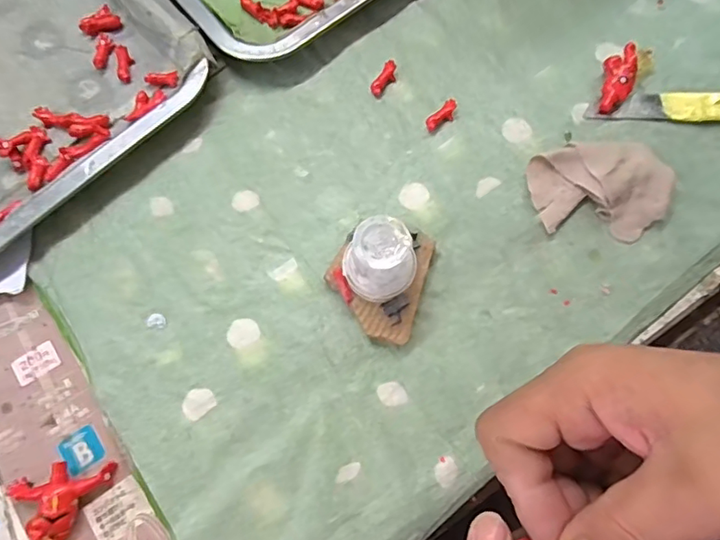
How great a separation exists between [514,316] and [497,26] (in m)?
0.193

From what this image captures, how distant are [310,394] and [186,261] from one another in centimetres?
10.4

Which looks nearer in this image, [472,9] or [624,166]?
[624,166]

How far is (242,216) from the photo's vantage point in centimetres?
30.2

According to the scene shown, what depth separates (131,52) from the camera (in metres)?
0.335

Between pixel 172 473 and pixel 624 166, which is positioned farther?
pixel 624 166

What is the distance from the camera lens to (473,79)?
0.328 meters

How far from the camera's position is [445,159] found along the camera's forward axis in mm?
313

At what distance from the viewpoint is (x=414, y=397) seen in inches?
10.74

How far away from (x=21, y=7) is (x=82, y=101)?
9.0cm

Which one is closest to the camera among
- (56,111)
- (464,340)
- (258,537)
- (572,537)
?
(572,537)

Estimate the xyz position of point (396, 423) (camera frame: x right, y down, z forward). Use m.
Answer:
(0.019, 0.080, 0.269)

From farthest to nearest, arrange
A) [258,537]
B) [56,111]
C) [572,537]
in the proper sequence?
[56,111] → [258,537] → [572,537]

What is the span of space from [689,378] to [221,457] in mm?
212

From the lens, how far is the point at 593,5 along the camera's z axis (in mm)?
341

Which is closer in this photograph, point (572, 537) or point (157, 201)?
point (572, 537)

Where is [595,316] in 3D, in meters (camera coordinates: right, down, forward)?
(0.130, 0.026, 0.285)

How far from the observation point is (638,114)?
31.5 centimetres

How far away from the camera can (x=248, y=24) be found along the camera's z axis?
340 mm

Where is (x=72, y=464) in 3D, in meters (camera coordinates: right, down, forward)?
(-0.148, 0.100, 0.264)

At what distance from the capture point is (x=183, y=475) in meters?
0.261

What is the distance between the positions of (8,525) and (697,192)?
0.416 metres

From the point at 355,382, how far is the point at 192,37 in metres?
0.229
